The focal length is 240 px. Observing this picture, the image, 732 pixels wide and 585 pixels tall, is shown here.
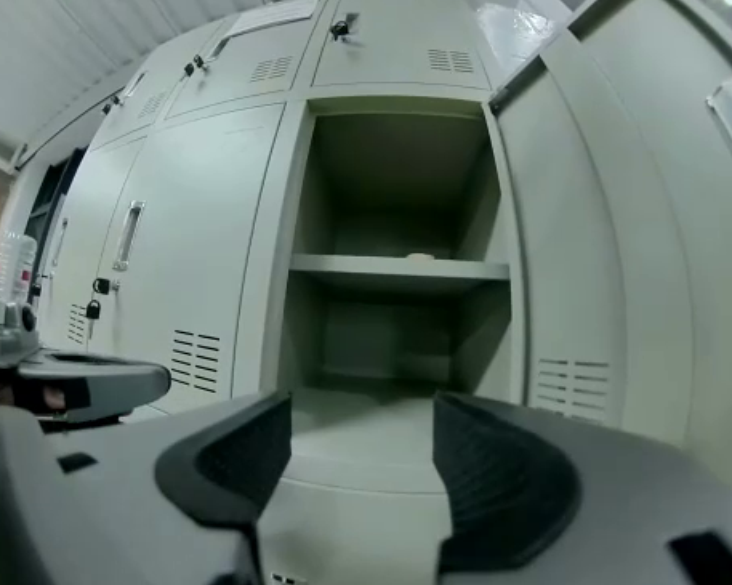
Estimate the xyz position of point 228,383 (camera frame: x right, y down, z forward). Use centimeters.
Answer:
(-13.8, 9.4, 21.8)

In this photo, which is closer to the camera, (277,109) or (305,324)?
(277,109)

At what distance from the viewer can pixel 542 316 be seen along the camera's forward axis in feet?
0.658

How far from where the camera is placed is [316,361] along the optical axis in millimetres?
541

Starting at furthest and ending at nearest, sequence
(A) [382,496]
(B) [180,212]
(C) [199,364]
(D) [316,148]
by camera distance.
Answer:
(D) [316,148], (B) [180,212], (C) [199,364], (A) [382,496]

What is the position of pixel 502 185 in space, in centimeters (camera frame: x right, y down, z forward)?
(15.6, -12.0, 23.8)

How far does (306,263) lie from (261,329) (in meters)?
0.101

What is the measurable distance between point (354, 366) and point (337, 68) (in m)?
0.627

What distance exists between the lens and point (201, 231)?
0.807ft

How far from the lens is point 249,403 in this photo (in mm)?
77

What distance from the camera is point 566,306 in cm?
17.5

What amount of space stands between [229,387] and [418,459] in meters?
0.198

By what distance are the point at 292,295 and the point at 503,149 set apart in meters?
0.354

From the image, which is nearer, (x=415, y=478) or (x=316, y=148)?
(x=415, y=478)

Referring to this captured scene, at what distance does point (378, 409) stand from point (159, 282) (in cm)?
35.2

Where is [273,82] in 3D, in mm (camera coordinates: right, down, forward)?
(-142, -319, 279)

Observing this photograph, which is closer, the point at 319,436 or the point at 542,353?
the point at 542,353

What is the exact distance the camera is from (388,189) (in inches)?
20.83

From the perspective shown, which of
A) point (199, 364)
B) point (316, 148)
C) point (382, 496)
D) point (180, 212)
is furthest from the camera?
point (316, 148)

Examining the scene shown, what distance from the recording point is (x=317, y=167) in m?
0.425

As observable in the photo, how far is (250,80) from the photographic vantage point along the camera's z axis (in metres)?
0.285

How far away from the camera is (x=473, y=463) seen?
0.208 ft

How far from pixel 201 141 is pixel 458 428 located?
424 mm
